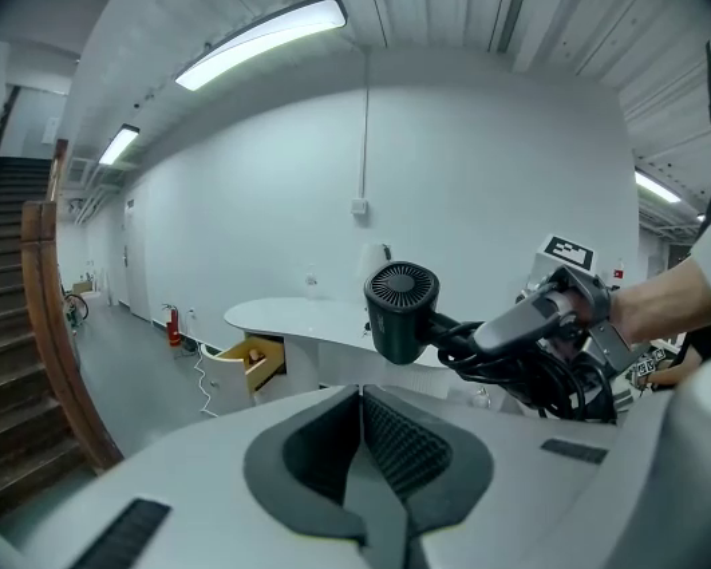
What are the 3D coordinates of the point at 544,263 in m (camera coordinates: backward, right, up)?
(-0.159, 0.191, 0.023)

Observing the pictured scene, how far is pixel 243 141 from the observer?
132.7 cm

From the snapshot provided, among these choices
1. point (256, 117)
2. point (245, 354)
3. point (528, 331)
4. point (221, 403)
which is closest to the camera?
point (528, 331)

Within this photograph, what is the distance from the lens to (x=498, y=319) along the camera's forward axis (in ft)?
0.45

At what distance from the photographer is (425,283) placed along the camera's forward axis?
181 millimetres

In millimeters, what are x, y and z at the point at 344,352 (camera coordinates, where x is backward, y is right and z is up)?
(-1317, -73, -462)

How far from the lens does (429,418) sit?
70 millimetres

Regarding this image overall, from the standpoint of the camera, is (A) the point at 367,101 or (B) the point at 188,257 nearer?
(A) the point at 367,101

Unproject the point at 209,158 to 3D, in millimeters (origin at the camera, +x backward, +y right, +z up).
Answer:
(-1449, -1337, 1160)

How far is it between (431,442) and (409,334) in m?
0.12

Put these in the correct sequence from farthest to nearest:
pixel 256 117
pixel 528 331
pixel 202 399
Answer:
pixel 256 117 → pixel 202 399 → pixel 528 331

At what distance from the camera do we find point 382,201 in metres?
1.11

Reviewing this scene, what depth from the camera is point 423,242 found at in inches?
42.57

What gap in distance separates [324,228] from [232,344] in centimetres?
132.2

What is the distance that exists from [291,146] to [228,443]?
62.90 inches

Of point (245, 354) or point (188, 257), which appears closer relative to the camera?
point (245, 354)

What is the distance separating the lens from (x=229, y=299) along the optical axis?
153.1 centimetres

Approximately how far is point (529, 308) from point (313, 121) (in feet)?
5.20

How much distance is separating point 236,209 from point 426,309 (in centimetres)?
170.1

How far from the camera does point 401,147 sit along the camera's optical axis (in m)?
1.04

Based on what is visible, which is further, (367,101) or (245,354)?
(367,101)

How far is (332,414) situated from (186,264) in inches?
90.86

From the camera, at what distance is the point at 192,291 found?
1686 millimetres
